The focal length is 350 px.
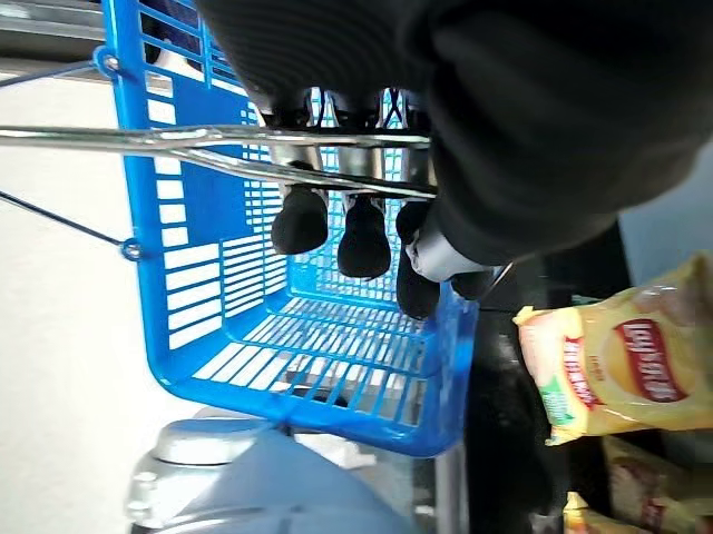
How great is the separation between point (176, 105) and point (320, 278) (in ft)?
0.843

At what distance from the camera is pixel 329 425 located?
234 millimetres

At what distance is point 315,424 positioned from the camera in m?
0.234

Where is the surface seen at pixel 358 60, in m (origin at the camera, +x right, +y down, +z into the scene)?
(-0.001, -0.046, 0.071)

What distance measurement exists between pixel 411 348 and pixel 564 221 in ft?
0.882

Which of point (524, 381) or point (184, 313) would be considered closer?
point (184, 313)

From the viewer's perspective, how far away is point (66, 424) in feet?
2.430

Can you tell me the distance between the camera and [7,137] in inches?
5.25

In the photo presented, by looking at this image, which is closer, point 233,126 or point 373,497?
point 233,126

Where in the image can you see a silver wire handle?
[213, 138]

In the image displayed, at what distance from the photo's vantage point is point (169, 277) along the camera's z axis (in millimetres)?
275

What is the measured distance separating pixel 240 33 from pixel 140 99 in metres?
0.204

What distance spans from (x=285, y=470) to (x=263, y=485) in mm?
16

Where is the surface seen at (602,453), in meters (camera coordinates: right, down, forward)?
(0.303, 0.213, 0.445)

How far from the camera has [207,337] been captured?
316mm

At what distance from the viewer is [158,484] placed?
0.772 feet

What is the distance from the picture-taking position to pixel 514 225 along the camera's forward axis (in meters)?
0.071
